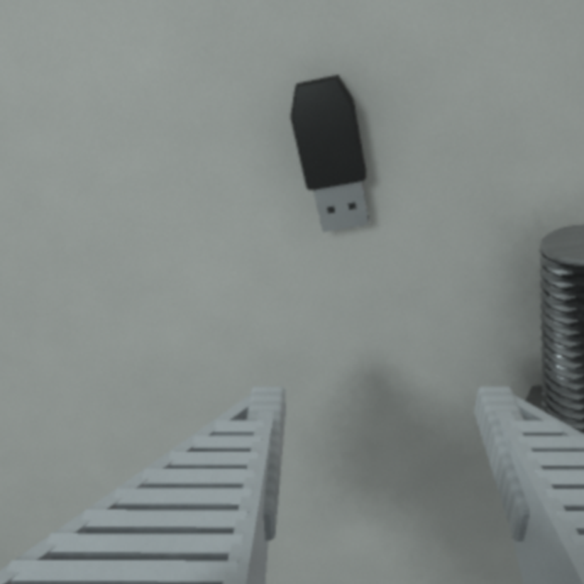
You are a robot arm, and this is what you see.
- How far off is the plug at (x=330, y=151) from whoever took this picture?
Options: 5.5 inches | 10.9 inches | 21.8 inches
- 5.5 inches
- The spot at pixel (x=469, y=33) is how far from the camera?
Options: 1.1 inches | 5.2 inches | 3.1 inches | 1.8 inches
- 5.2 inches
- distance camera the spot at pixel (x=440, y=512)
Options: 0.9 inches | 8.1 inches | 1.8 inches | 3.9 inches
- 8.1 inches
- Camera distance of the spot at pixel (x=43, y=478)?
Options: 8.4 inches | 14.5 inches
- 8.4 inches
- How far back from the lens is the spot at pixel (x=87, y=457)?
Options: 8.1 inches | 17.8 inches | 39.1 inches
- 8.1 inches
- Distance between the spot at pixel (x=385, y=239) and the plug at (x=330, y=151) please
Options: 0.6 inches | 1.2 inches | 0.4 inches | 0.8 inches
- 1.2 inches
